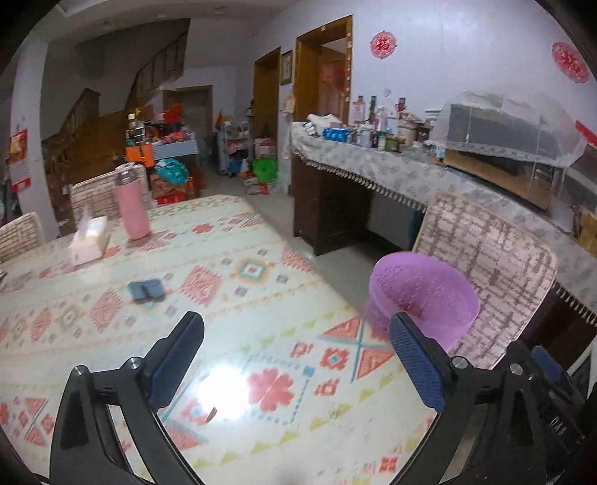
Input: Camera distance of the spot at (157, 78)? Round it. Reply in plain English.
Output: Depth: 3.0 metres.
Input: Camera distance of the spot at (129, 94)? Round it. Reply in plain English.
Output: Depth: 2.5 metres.
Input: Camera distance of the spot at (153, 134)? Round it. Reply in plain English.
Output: Depth: 2.4 metres.
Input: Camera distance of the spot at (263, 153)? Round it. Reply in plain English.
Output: Depth: 3.4 metres.
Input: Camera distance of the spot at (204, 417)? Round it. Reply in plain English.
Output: Depth: 0.2 metres.
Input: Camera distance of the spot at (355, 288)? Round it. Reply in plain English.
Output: Depth: 1.5 metres.
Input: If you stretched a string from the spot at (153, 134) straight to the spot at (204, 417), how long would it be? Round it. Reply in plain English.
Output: approx 3.3 metres
